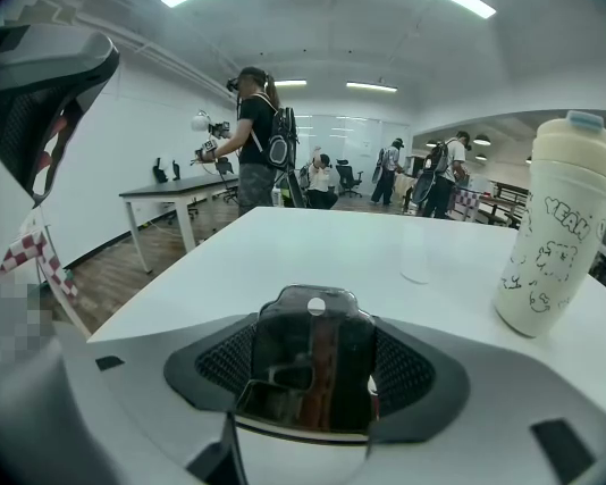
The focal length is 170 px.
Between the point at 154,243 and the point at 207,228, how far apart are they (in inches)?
29.96

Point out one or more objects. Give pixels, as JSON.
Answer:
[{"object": "white table", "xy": [292, 243]}, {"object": "cream tumbler", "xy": [557, 225]}]

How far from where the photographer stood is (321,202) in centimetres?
270.1

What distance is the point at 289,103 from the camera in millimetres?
3900

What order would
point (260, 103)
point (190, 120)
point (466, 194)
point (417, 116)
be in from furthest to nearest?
1. point (417, 116)
2. point (190, 120)
3. point (466, 194)
4. point (260, 103)

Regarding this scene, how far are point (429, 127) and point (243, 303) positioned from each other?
5337 millimetres

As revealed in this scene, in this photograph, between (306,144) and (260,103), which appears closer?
(260,103)

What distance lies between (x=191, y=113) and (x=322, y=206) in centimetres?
335.2

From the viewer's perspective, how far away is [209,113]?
3085 millimetres

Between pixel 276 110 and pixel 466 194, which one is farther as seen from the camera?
pixel 466 194

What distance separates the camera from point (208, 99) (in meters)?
2.917

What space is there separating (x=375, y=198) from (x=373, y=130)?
2.153 metres

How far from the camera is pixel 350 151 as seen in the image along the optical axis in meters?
4.416

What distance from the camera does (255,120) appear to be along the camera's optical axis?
2.738 ft

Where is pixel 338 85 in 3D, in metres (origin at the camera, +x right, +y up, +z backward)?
(0.923, 4.257, -3.506)

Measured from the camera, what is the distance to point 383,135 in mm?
4083

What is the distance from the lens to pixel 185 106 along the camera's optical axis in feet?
7.971

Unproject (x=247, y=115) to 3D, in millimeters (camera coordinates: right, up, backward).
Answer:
(-327, 721, -809)
